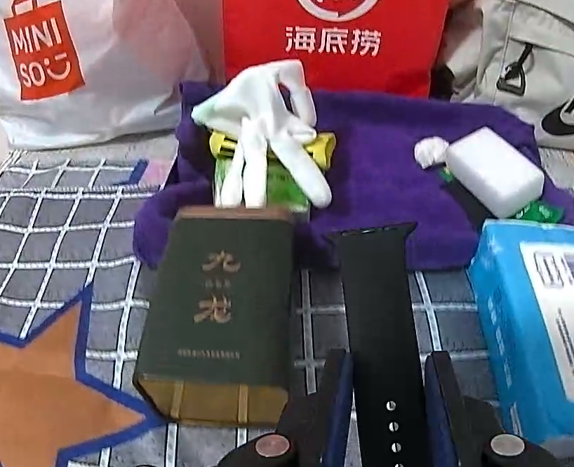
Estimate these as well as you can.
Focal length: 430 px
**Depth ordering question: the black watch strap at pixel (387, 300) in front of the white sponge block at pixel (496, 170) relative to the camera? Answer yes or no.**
yes

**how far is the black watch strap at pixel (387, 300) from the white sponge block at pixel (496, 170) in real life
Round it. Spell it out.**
ten inches

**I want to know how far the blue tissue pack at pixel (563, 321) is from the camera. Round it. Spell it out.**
eight inches

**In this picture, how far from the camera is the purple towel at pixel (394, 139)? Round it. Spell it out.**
seventeen inches

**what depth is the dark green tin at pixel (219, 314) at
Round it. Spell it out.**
eight inches

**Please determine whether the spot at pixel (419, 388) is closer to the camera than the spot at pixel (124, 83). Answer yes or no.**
yes

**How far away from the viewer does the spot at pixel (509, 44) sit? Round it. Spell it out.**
sixteen inches

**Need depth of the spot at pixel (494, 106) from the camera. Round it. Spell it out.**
seventeen inches

